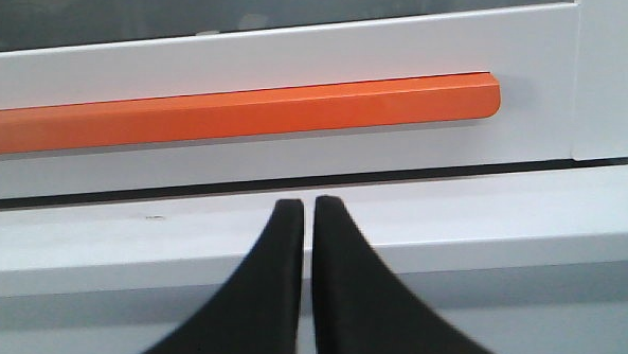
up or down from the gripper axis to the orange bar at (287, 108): Down
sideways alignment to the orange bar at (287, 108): Left by 1.0 centimetres
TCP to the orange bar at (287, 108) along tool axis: 19.7 centimetres
